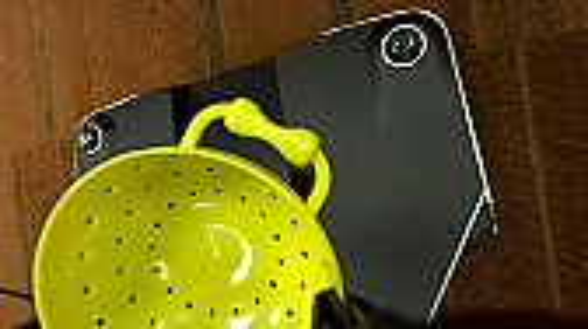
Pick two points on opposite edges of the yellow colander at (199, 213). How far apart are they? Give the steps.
Physical span: about 10.3 cm
Endpoints: (54, 213), (316, 213)
Span in the image = 316 - 54 = 262 px
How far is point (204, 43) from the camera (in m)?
0.787
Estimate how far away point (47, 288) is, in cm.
12.0
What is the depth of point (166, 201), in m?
0.146
